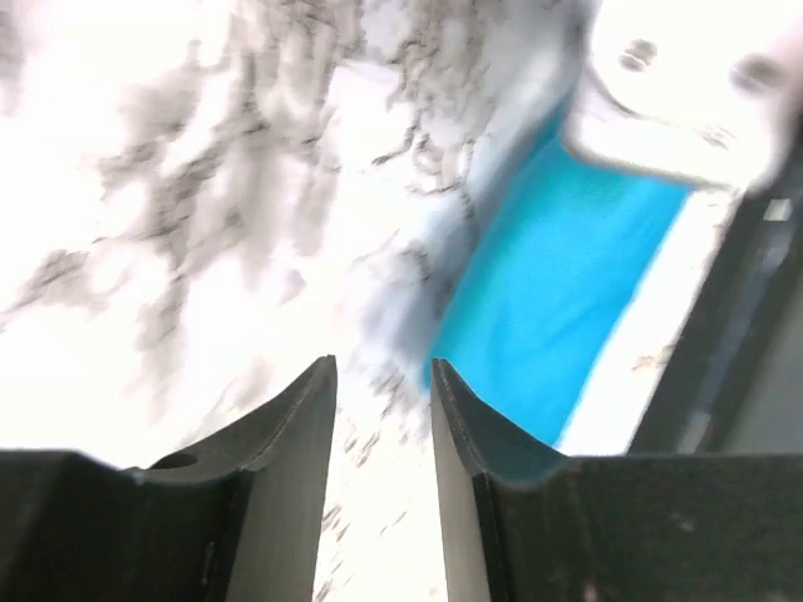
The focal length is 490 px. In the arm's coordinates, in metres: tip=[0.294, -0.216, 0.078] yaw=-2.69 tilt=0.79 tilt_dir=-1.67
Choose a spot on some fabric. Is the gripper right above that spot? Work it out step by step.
Fabric: at (567, 250)
Going straight down, the gripper lands at: (315, 319)
Gap right in the picture ~ 0.098 m
Gap up in the picture ~ 0.027 m
Picture right, in the arm's axes = (cos(yaw), sin(yaw)) = (cos(-2.69), sin(-2.69)) = (-0.900, -0.436)
Picture up, in the arm's axes = (-sin(yaw), cos(yaw)) = (0.436, -0.900)
Move = gap right * picture right + gap up * picture up = 0.098 * (-0.900, -0.436) + 0.027 * (0.436, -0.900) = (-0.076, -0.067) m
Goal = tip + move = (0.294, -0.216) + (-0.076, -0.067) = (0.218, -0.283) m
Length of the move = sqrt((-0.076)**2 + (-0.067)**2) = 0.101 m
Lined up (within 0.02 m)? 0.101 >= 0.02, so no
